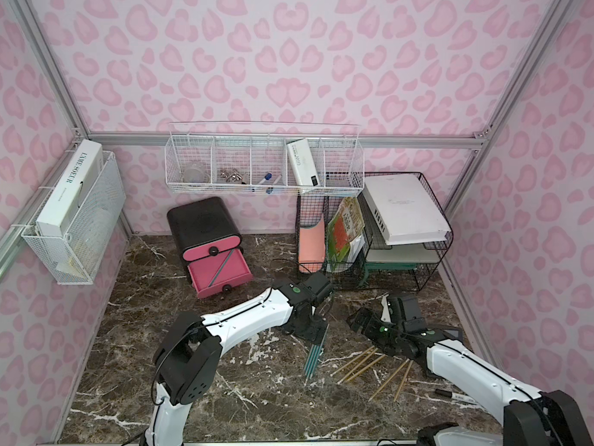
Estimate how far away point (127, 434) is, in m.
0.798
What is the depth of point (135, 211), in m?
1.197
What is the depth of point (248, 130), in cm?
97.2
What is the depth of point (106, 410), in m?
0.833
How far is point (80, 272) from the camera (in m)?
0.784
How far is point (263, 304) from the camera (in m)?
0.592
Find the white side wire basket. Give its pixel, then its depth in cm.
(76, 257), 73.8 cm
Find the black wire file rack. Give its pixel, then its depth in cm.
(334, 239), 111.0 cm
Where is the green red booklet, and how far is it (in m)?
(347, 230), 1.034 m
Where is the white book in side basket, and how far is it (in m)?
(65, 201), 0.694 m
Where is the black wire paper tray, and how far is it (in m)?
(424, 257), 0.923 m
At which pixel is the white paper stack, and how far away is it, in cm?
(407, 213), 93.7 cm
